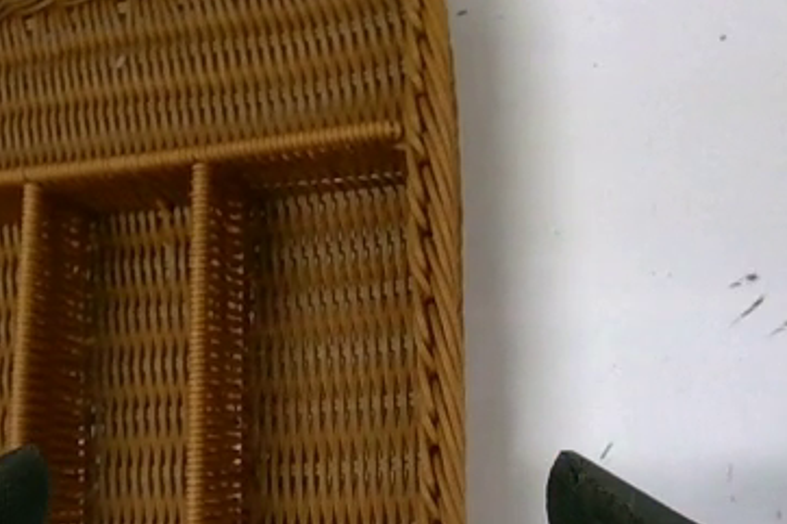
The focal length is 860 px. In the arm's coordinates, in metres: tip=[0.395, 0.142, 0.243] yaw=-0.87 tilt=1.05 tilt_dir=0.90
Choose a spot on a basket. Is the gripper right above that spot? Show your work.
Basket: pixel (151, 222)
Where the gripper would land: (466, 476)
Gap right in the picture ≈ -0.159 m
Gap up in the picture ≈ 0.122 m
Picture right, in the arm's axes = (cos(yaw), sin(yaw)) = (cos(-0.87), sin(-0.87)) = (0.645, -0.764)
Picture up, in the arm's axes = (-sin(yaw), cos(yaw)) = (0.764, 0.645)
Move = gap right * picture right + gap up * picture up = -0.159 * (0.645, -0.764) + 0.122 * (0.764, 0.645) = (-0.009, 0.200) m
Target = tip + move = (0.395, 0.142) + (-0.009, 0.200) = (0.386, 0.342) m
Length of the move = sqrt((-0.009)^2 + 0.200^2) = 0.200 m
Lined up (within 0.02 m)? 0.200 >= 0.02, so no
